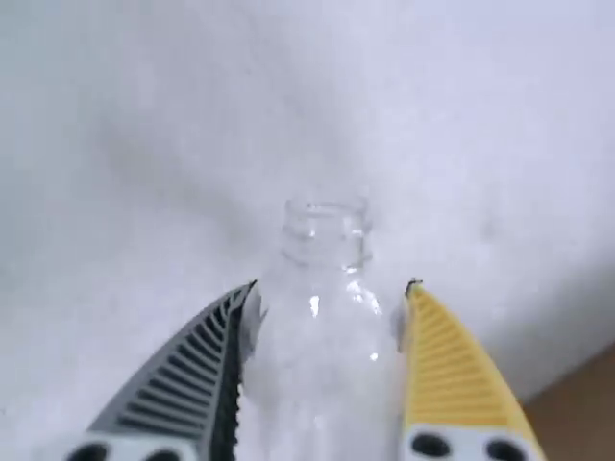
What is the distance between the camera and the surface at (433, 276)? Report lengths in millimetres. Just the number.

176

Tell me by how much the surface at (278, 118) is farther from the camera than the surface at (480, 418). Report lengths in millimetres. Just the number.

75

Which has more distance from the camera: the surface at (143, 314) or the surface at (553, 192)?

surface at (553, 192)

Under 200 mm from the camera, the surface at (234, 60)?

yes

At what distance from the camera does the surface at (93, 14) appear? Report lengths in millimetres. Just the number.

139

